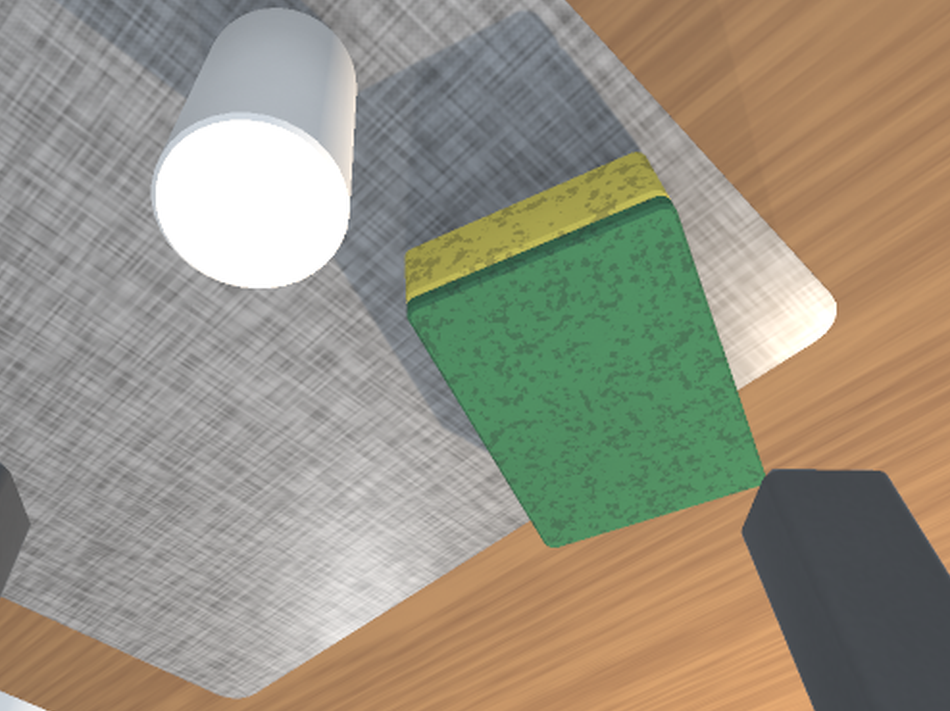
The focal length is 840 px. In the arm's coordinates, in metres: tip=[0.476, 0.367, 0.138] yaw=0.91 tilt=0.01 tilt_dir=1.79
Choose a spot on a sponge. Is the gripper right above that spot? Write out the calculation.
Sponge: pixel (585, 354)
Going straight down, the gripper lands at: (381, 58)
Error right in the picture ≈ 0.057 m
Error up in the picture ≈ -0.072 m
Picture right, in the arm's axes = (cos(yaw), sin(yaw)) = (cos(0.91), sin(0.91)) = (0.614, 0.790)
Picture up, in the arm's axes = (-sin(yaw), cos(yaw)) = (-0.790, 0.614)
Move = error right * picture right + error up * picture up = 0.057 * (0.614, 0.790) + (-0.072) * (-0.790, 0.614) = (0.092, 0.001) m
New position = tip + move = (0.476, 0.367) + (0.092, 0.001) = (0.568, 0.368) m
Length of the move = sqrt(0.092^2 + 0.001^2) = 0.092 m
Lined up (within 0.02 m)? 0.092 >= 0.02, so no
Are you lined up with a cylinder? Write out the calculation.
Cylinder: pixel (262, 154)
Going straight down, the gripper lands at: (381, 58)
Error right in the picture ≈ -0.022 m
Error up in the picture ≈ 0.004 m
Picture right, in the arm's axes = (cos(yaw), sin(yaw)) = (cos(0.91), sin(0.91)) = (0.614, 0.790)
Picture up, in the arm's axes = (-sin(yaw), cos(yaw)) = (-0.790, 0.614)
Move = error right * picture right + error up * picture up = -0.022 * (0.614, 0.790) + 0.004 * (-0.790, 0.614) = (-0.017, -0.015) m
New position = tip + move = (0.476, 0.367) + (-0.017, -0.015) = (0.459, 0.352) m
Length of the move = sqrt((-0.017)^2 + (-0.015)^2) = 0.023 m
Lined up (within 0.02 m)? 0.023 >= 0.02, so no
